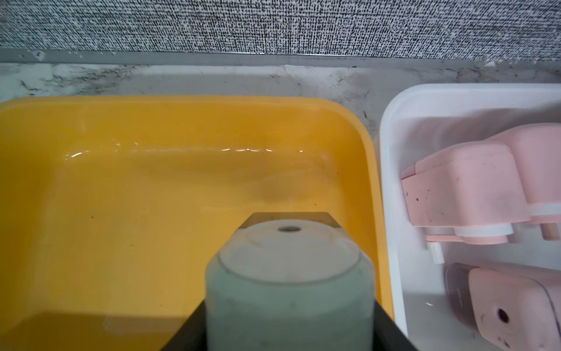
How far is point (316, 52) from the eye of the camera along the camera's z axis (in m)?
0.287

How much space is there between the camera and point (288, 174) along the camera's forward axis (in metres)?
0.224

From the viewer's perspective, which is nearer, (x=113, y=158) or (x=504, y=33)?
(x=113, y=158)

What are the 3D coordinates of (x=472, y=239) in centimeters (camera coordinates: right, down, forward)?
(15.1, 4.6, 15.8)

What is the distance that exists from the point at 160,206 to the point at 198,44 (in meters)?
0.218

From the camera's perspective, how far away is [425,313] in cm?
19.6

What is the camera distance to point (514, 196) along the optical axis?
149 mm

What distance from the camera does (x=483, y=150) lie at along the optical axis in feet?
0.506

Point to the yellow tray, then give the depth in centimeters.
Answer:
(181, 100), 17.3 centimeters

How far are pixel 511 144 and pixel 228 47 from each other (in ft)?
1.085

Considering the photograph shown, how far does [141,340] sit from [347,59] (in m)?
0.402

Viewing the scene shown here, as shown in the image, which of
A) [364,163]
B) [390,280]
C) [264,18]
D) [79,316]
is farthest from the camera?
[264,18]

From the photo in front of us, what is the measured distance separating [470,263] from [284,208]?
0.196 meters

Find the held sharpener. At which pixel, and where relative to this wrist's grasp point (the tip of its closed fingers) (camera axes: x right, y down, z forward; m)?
(288,288), offset (0.001, -0.018, -0.034)

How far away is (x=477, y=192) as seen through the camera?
150 mm

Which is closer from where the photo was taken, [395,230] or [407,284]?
[395,230]

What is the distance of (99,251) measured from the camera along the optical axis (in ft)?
0.681

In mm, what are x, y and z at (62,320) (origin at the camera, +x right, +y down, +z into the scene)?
(-226, 132, 196)

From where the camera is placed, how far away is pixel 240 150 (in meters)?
0.228
